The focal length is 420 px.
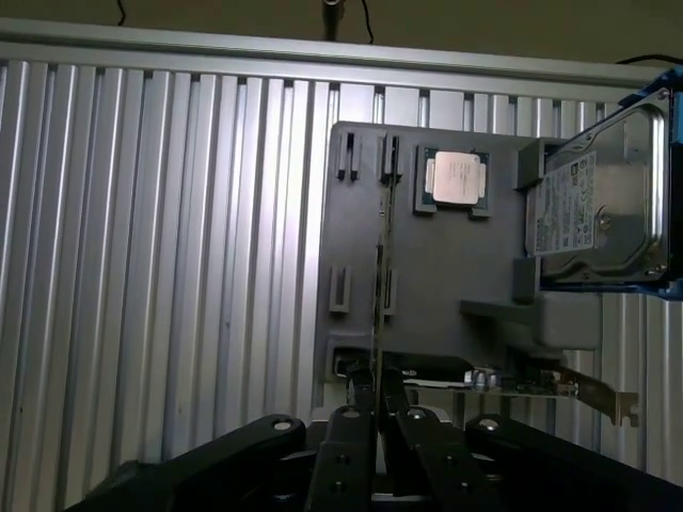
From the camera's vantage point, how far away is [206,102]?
13.98 inches

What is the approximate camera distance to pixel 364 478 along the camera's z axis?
0.079 metres

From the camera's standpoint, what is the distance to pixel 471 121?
36.6 cm

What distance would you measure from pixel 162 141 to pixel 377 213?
0.190m

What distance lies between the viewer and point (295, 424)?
4.06 inches

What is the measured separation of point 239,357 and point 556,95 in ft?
1.165

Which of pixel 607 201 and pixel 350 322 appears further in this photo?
pixel 350 322

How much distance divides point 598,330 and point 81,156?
15.33 inches

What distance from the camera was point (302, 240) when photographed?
0.350 meters

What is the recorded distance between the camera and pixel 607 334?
0.358 m

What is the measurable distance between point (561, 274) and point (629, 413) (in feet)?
0.316

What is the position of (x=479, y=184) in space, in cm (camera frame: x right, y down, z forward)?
(11.1, -6.2, 33.6)

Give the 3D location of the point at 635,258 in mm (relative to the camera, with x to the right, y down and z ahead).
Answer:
(153, -1, 216)

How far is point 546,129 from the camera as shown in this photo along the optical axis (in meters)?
0.365

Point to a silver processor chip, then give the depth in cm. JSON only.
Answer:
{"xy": [457, 175], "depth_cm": 33.4}

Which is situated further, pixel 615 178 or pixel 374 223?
pixel 374 223

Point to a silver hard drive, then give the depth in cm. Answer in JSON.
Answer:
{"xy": [598, 203], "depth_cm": 24.8}

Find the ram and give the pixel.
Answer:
[380,277]

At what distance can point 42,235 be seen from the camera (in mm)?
339

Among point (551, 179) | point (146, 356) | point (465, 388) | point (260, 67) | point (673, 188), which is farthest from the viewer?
point (260, 67)
